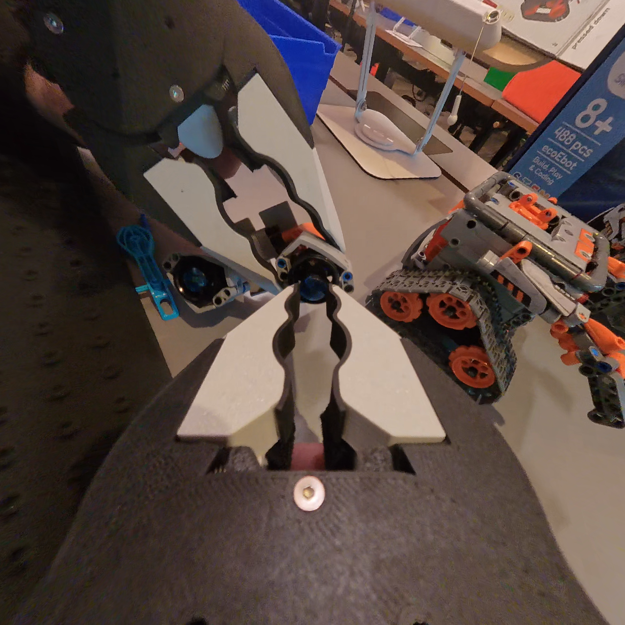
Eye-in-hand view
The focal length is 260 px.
Input: For the spot at pixel 18,302 and the spot at pixel 536,92, whose distance to the camera is larger?
Output: spot at pixel 536,92
Input: Okay, the pale desk located at 558,473 versus the spot at pixel 118,98: which one's closer to the camera?
Output: spot at pixel 118,98
Input: What's the depth of the spot at pixel 437,253 in this frame in cm?
Output: 22.8
Input: From this vantage point, how far off is the spot at pixel 498,423 in cm?
Output: 22.0
